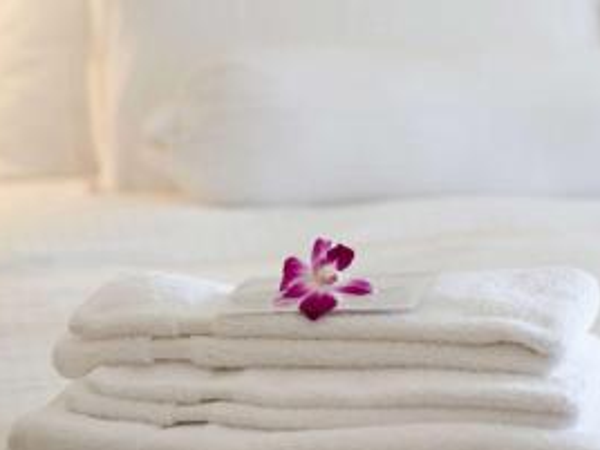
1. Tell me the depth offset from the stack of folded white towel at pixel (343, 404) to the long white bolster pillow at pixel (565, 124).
0.96 m
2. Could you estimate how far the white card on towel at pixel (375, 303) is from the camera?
1.43 m
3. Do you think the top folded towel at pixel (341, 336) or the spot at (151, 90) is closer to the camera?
The top folded towel at pixel (341, 336)
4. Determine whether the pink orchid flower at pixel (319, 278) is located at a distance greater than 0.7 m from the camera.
Yes
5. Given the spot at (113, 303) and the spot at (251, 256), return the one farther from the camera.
The spot at (251, 256)
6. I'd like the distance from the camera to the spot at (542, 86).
2.36 m
